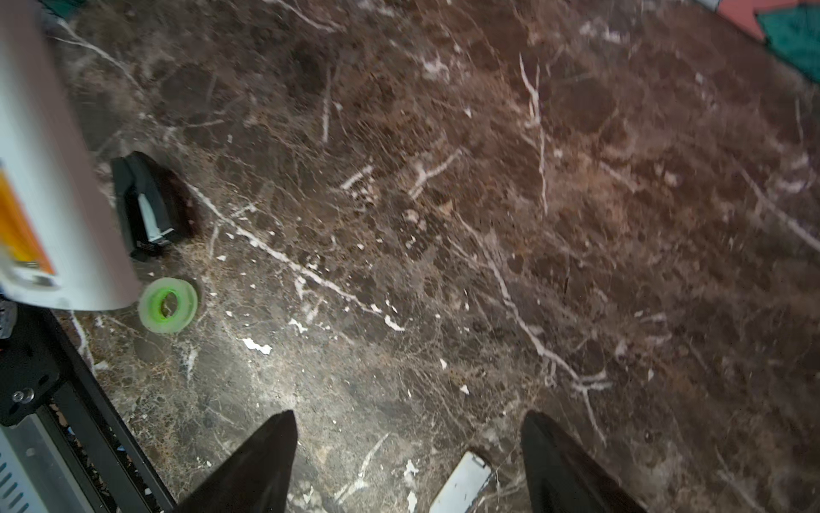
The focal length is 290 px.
From the gripper's fingertips, is the black stapler farther than 0.2 metres away in a straight line? Yes or no?
Yes
Left or right: which lateral move takes the gripper away from the green tape roll?
right
The green tape roll stays where it is. Does the black stapler need to move up or down in the image to get there?
down
i'm wondering: would 0.25 metres forward leave the fingertips short of the green tape roll? Yes or no?
No
